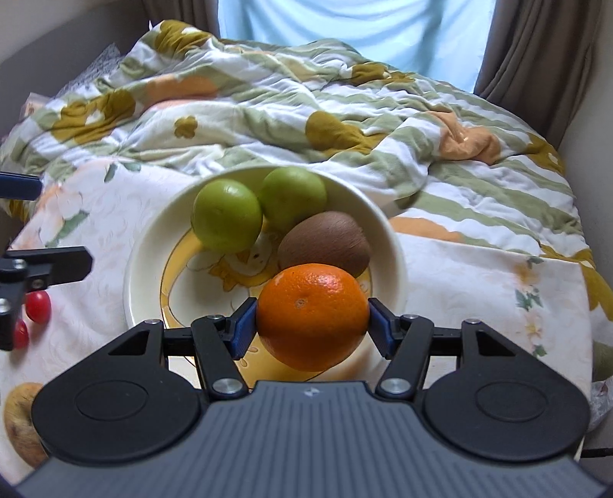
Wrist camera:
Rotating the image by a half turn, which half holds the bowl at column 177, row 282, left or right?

right

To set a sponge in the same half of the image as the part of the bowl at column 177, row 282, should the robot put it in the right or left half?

left

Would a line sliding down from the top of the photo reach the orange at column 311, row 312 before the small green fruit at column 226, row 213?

no

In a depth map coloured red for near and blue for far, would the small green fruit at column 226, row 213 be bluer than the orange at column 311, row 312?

yes

